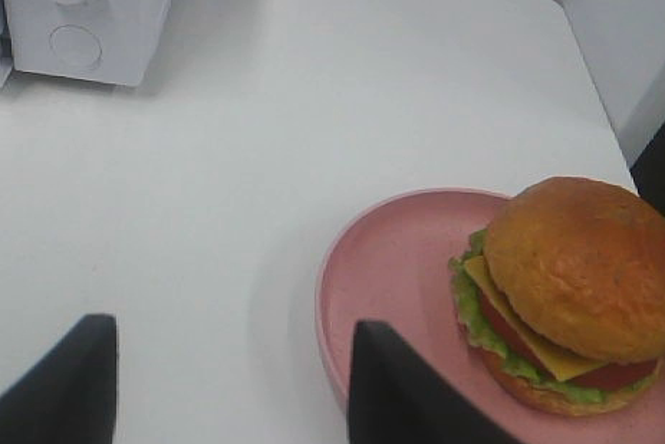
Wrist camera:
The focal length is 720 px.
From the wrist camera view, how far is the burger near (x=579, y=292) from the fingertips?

The fingertips are 26.5 centimetres from the burger near (x=579, y=292).

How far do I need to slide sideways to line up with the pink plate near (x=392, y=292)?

Around 9.2 centimetres to the right.

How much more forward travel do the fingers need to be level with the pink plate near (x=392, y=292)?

Something like 26.0 centimetres.

